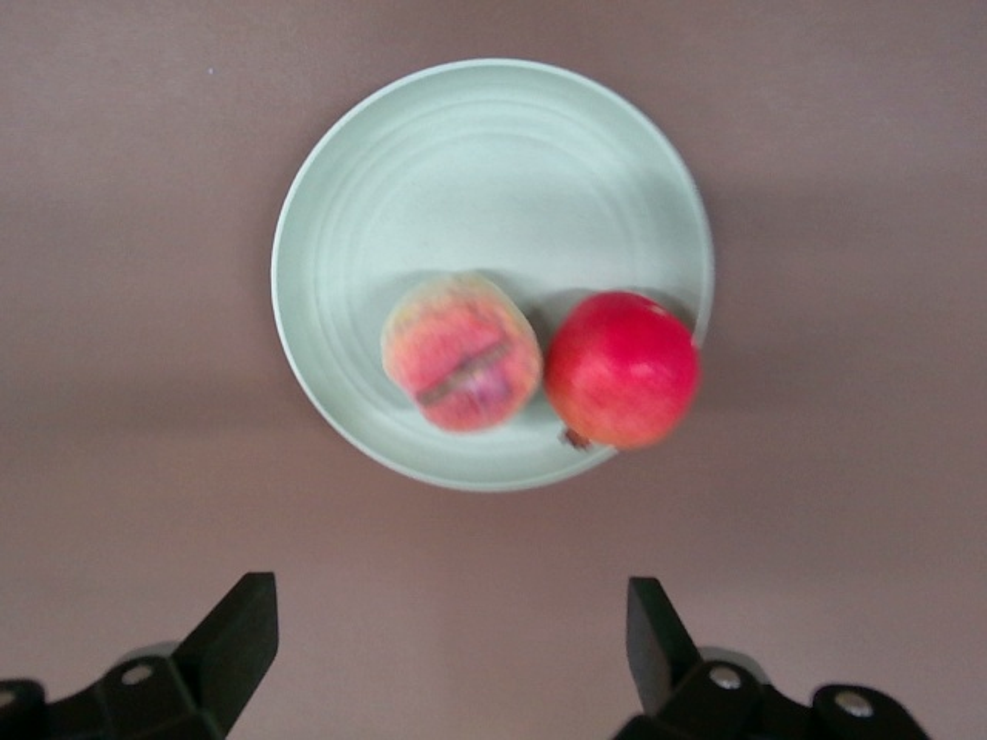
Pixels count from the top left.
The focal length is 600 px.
how much sideways and how much vertical for the gripper to target the green plate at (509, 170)
=> Right: 1.9 centimetres, then up: 14.6 centimetres.
Would the gripper still be short of the green plate after advancing 9.7 centimetres in the direction it points? Reply YES or NO.
=> YES.
